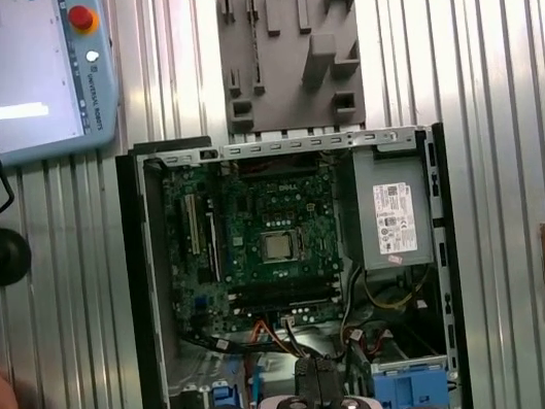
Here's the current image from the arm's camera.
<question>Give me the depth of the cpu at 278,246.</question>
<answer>59.4 centimetres</answer>
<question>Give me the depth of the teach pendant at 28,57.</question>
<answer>59.2 centimetres</answer>
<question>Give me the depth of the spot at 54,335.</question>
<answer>61.7 centimetres</answer>
